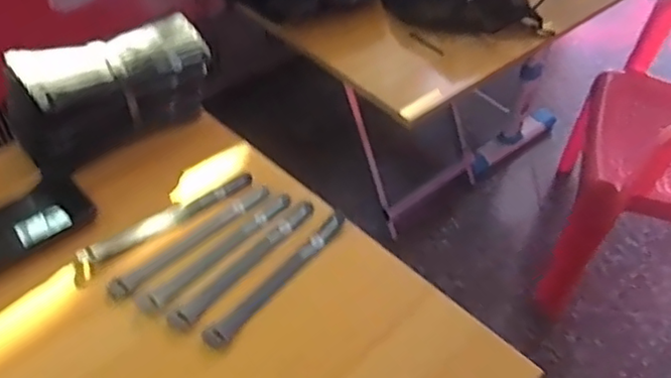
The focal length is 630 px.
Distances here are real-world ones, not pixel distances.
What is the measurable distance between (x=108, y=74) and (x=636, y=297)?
112.1 cm

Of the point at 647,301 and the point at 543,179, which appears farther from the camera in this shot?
the point at 543,179

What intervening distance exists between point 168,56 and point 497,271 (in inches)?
34.70

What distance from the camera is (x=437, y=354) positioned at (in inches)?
23.18

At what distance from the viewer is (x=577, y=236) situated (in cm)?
115.7

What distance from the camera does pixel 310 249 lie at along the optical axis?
0.645 metres

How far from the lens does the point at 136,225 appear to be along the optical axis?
2.160 ft

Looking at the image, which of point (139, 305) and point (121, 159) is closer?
point (139, 305)

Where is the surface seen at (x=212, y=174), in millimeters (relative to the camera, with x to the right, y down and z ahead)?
(-140, -16, 707)

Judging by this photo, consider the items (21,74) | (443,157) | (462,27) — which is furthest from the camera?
(443,157)

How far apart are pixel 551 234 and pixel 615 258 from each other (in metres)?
0.144

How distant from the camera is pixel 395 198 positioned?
57.42 inches

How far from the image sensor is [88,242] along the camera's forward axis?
63.9 cm

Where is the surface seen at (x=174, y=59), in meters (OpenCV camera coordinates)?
(-0.186, -0.149, 0.721)

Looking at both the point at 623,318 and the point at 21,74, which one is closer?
the point at 21,74

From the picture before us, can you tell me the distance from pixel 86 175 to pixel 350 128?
0.722 meters

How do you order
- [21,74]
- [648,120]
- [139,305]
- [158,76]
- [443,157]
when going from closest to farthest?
1. [139,305]
2. [21,74]
3. [158,76]
4. [648,120]
5. [443,157]

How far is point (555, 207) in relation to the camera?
150.8cm

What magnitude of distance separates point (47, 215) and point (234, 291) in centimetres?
21.4

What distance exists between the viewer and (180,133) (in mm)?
757

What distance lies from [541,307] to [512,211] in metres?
0.273

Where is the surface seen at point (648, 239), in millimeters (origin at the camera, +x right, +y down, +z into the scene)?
(703, 113, 1411)

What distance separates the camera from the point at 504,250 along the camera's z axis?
139.3cm
